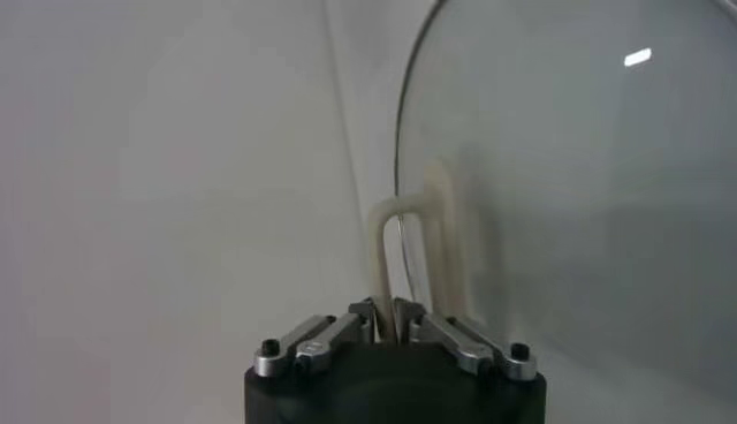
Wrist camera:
### the depth at point (189,91)?
About 18.6 inches

### the depth at point (632,217)?
About 5.2 inches

### the depth at point (561,204)?
About 6.5 inches

### the depth at point (713,67)?
About 3.9 inches

